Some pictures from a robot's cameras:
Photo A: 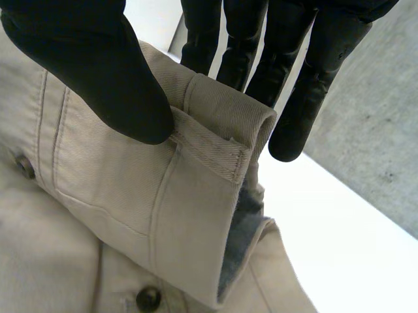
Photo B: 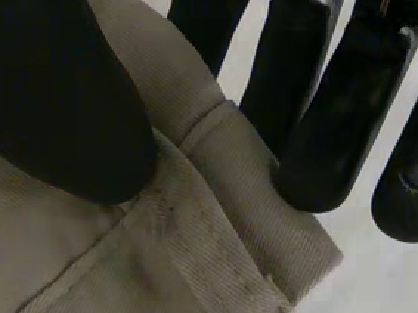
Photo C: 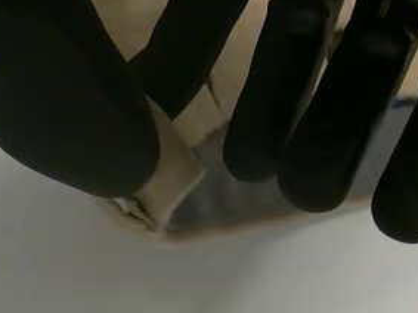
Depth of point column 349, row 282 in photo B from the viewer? 57.1cm.
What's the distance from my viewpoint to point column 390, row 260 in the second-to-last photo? I'd say 58.4cm.
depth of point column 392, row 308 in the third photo Around 26.7cm.
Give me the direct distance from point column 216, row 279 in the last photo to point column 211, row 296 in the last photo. 0.7cm or so.
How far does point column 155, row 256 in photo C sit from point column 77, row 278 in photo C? Around 3.2cm, point to point.
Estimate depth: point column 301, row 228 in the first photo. Roughly 41.1cm from the viewpoint.
